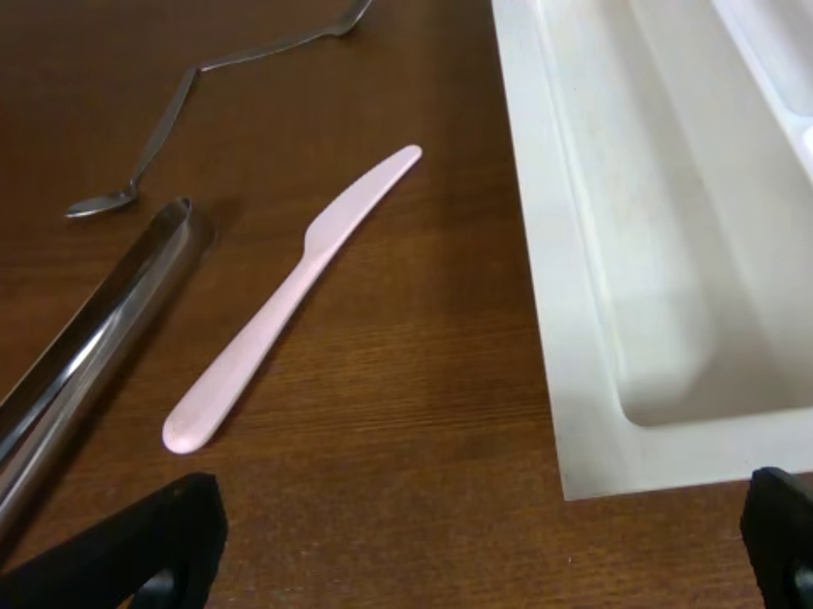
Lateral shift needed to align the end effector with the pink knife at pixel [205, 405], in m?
0.112 m left.
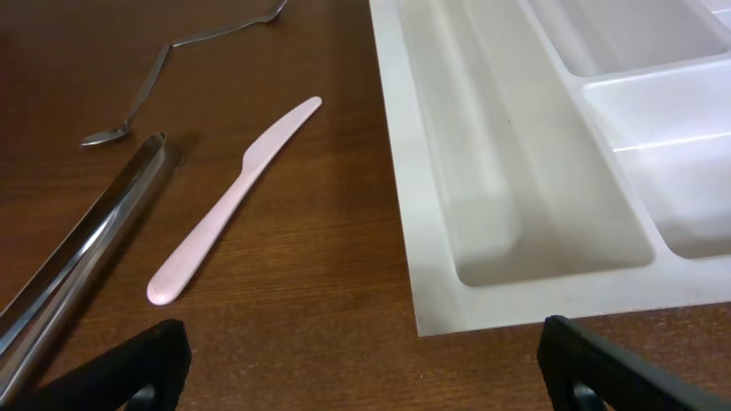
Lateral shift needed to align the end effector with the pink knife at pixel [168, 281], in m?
0.116 m left.
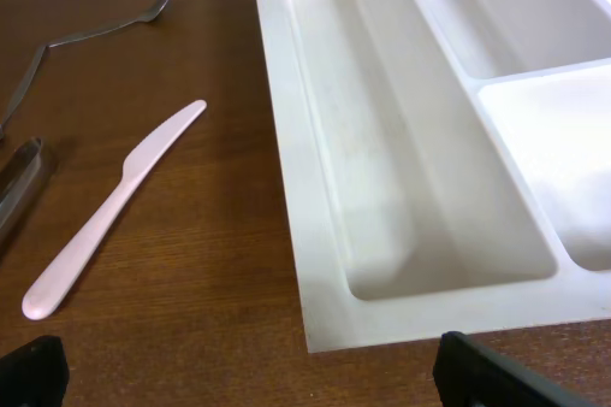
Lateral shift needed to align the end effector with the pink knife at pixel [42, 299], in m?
0.116 m left.
